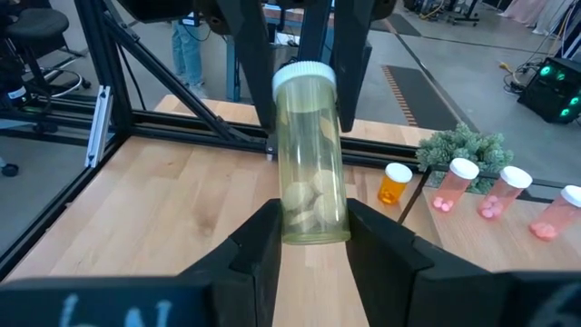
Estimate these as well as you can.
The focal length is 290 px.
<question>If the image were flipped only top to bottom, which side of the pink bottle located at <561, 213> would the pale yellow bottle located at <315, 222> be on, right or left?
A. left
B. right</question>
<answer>A</answer>
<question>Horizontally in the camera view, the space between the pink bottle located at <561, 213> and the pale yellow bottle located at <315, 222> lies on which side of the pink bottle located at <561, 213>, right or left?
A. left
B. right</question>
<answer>A</answer>
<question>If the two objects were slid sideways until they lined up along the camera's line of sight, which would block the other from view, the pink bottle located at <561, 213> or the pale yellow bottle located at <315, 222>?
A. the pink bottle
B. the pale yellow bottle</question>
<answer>B</answer>
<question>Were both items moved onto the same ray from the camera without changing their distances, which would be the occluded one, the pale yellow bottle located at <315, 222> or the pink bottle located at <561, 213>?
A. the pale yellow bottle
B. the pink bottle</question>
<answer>B</answer>
